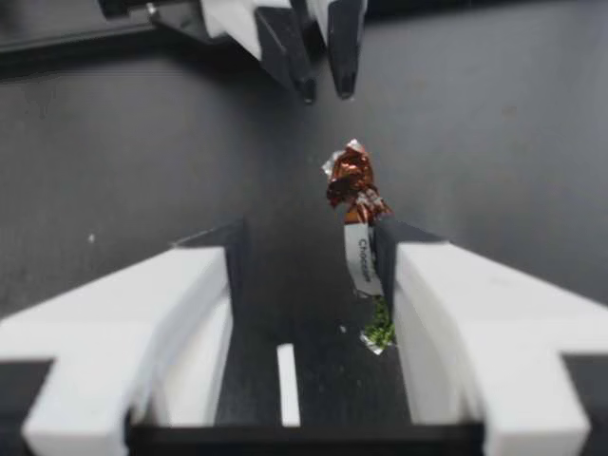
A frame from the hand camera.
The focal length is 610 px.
Operator: What distance separates point (x=122, y=210) from point (x=395, y=414) in inches?
Robot: It comes to 10.0 inches.
Operator: From the camera, how far is point (x=559, y=183) in inches?
Robot: Its depth is about 17.1 inches.
Operator: Let me check the distance from point (x=51, y=49) to point (x=553, y=27). (Unit: inches)
Robot: Straight line: 18.6 inches.
